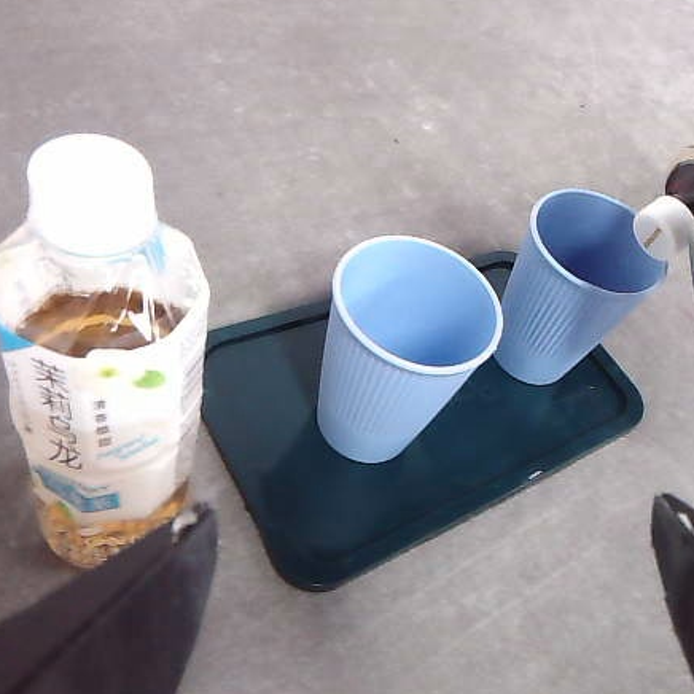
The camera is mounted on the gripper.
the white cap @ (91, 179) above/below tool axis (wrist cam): up: 4.4 cm
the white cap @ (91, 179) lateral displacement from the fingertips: left: 9.6 cm
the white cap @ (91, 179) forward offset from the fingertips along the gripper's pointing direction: 9.7 cm
